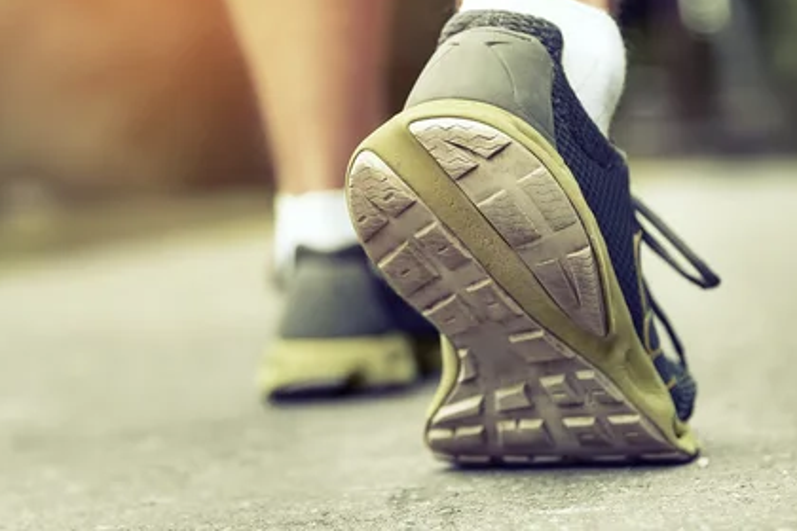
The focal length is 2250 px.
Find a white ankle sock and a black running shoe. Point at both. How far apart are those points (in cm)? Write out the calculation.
White ankle sock: pixel (577, 33), depth: about 95.9 cm
Black running shoe: pixel (522, 258), depth: about 90.1 cm
Difference across the image: about 9.8 cm
Depth difference = 95.9 - 90.1 = 5.8 cm
Total distance = sqrt(difference across the image^2 + depth difference^2) = sqrt(9.8^2 + 5.8^2) = 11.4 cm
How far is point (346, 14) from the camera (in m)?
1.261
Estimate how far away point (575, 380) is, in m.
0.930
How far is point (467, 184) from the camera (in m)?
0.892
